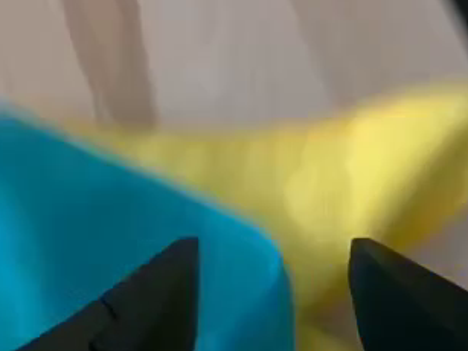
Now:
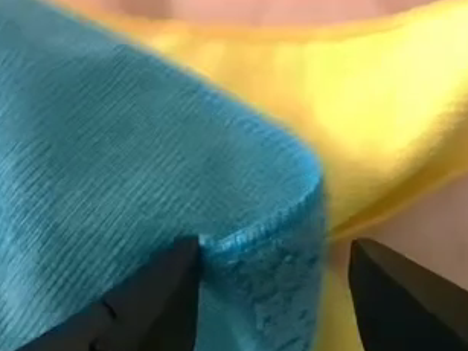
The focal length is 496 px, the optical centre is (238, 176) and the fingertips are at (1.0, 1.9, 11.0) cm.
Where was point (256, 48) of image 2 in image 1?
[230, 148]
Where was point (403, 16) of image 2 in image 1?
[350, 109]
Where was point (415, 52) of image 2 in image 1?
[363, 141]
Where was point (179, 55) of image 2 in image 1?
[165, 165]
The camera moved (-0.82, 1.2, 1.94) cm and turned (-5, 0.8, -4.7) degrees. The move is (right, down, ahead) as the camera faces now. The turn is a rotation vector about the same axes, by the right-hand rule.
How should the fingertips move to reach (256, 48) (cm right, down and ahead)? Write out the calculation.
Same point in image 1: (230, 148)
Lens distortion: small
Without the rotation = (230, 148) rotated by (5, -0.8, 4.7) degrees = (227, 103)
Disparity in y = 103 - 48 = 55 px
Pixels from centre = 103 - 176 = -73 px
Depth = (focal length * move down - pixels from centre * move ahead) / disparity = (496 * 1.2 - (-73) * 1.94) / 55 = (595.2 - (-141.62)) / 55 = 736.82 / 55 = 13.4 cm
Right of the camera = (x - centre x) * depth / focal length = (256 - 238) * 13.4 / 496 = 0.5 cm
Down from the camera = (y - centre y) * depth / focal length = (48 - 176) * 13.4 / 496 = -3.5 cm
From the fingertips = (right, down, depth) - fingertips = (0.5, -3.5, 13.4) - (1.0, 1.9, 11.0) = (-0.5, -5.4, 2.4) cm
Between the fingers? no
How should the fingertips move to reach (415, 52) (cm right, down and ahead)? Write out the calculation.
Same point in image 1: (363, 141)
Lens distortion: small
Without the rotation = (363, 141) rotated by (5, -0.8, 4.7) degrees = (361, 108)
Disparity in y = 108 - 52 = 56 px
Pixels from centre = 108 - 176 = -68 px
Depth = (focal length * move down - pixels from centre * move ahead) / disparity = (496 * 1.2 - (-68) * 1.94) / 56 = (595.2 - (-131.92)) / 56 = 727.12 / 56 = 13.0 cm
Right of the camera = (x - centre x) * depth / focal length = (415 - 238) * 13.0 / 496 = 4.6 cm
Down from the camera = (y - centre y) * depth / focal length = (52 - 176) * 13.0 / 496 = -3.2 cm
From the fingertips = (right, down, depth) - fingertips = (4.6, -3.2, 13.0) - (1.0, 1.9, 11.0) = (3.6, -5.1, 2.0) cm
Between the fingers? no
